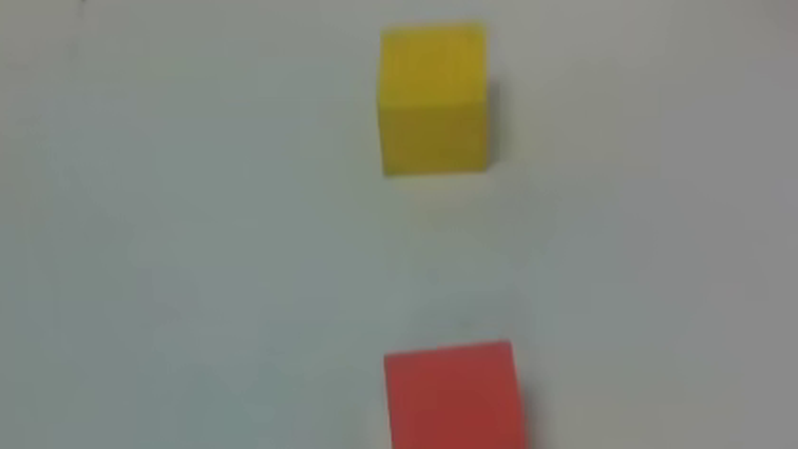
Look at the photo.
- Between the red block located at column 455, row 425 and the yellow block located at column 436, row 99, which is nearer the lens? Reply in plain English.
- It looks like the red block is nearer.
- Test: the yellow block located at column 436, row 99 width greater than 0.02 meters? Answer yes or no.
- Yes.
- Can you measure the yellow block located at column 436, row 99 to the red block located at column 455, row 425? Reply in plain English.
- Roughly 0.136 meters.
